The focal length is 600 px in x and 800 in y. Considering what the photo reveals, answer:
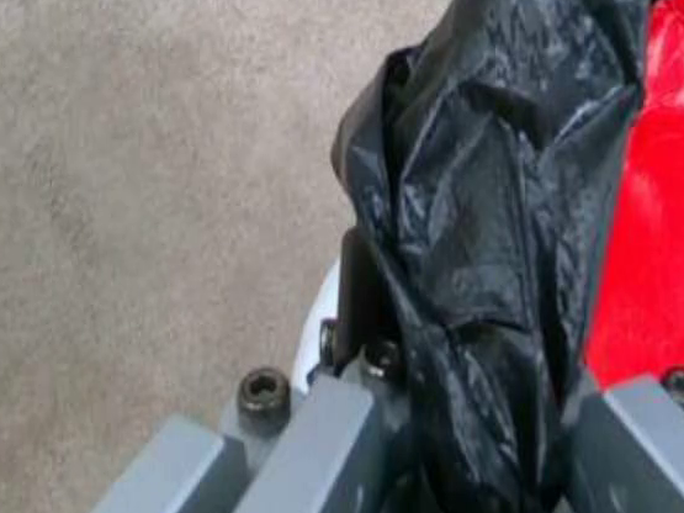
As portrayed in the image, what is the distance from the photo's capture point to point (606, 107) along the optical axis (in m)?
0.100

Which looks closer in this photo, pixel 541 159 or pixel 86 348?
pixel 541 159

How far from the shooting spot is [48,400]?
44.6 cm

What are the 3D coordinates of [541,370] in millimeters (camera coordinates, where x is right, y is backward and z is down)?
(31, -93, 13)

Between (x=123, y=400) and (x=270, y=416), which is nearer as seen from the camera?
(x=270, y=416)

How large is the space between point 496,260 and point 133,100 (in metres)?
0.482

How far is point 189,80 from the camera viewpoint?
544 mm

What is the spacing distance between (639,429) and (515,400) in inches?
0.70

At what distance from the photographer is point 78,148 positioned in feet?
1.625

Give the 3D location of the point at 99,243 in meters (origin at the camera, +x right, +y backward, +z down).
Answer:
(-0.190, -0.483, -0.008)

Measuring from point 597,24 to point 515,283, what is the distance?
38 mm

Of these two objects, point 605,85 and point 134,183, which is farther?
point 134,183

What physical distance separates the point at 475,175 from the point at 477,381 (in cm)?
2.5

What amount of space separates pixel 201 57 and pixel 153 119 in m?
0.067

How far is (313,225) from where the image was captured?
1.818ft

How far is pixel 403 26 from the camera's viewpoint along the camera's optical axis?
655 mm

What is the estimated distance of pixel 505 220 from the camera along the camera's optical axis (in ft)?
0.317

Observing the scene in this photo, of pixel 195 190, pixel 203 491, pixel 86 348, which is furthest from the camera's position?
pixel 195 190

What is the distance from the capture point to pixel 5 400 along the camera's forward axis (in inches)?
17.16

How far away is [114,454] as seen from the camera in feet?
1.482

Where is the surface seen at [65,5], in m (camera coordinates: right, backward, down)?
(-0.237, -0.522, -0.163)

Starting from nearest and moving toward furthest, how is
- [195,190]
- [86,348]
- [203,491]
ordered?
[203,491] → [86,348] → [195,190]
